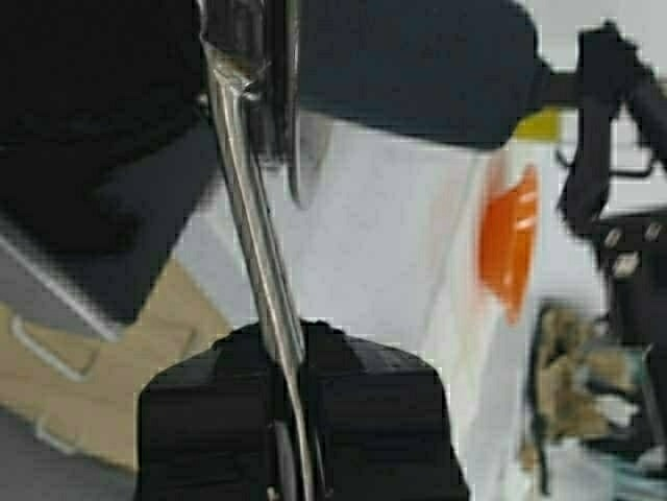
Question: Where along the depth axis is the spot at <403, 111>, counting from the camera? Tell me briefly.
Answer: I'd say 25.1 centimeters.

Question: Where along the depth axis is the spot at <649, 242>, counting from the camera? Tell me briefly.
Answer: I'd say 22.3 centimeters.

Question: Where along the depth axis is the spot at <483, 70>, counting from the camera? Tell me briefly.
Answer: I'd say 24.7 centimeters.

